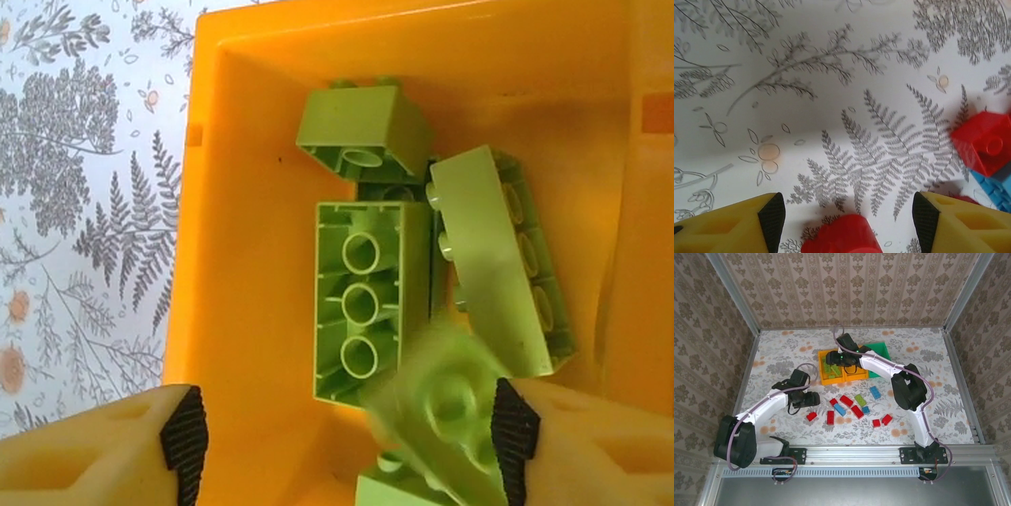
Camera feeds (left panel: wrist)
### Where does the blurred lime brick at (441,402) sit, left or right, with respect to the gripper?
Looks like right.

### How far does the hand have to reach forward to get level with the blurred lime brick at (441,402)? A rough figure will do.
3 centimeters from the fingertips.

